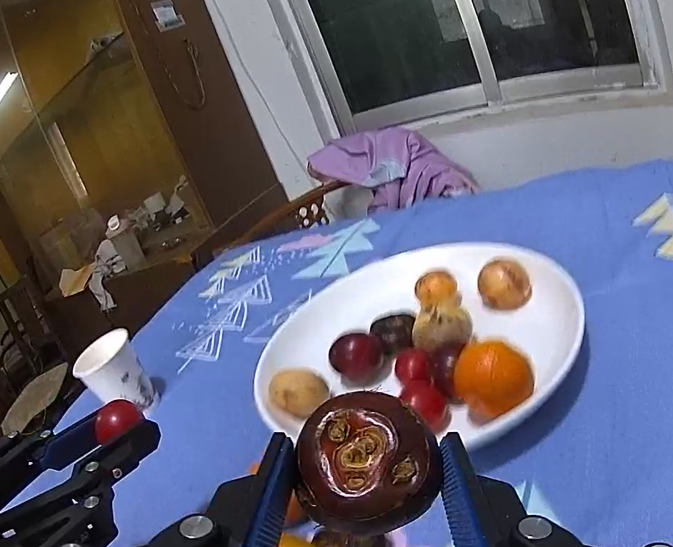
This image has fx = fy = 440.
Point [658, 323] vs point [36, 412]: is the first one farther from the camera?
Answer:
no
Estimate how far from the lens point [154, 158] is. [millimetres]
Answer:
1377 mm
Which is closer: point [322, 96], point [480, 366]?
Answer:
point [480, 366]
checking depth order, point [316, 333] or point [517, 326] nearer the camera?
Answer:
point [517, 326]
How much is the distance from point [658, 323] to point [36, 412]? [millimetres]
Answer:
1912 mm
